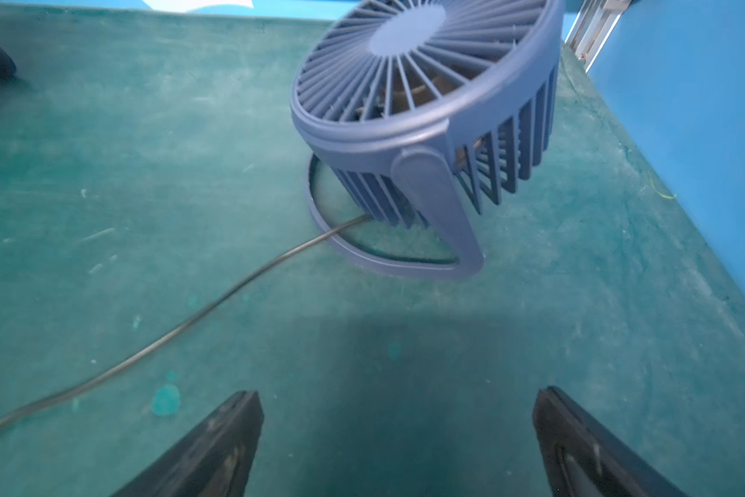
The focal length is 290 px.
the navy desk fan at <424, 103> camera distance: 0.11 m.
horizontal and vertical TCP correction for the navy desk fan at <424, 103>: 0.01 m right; 0.08 m up.
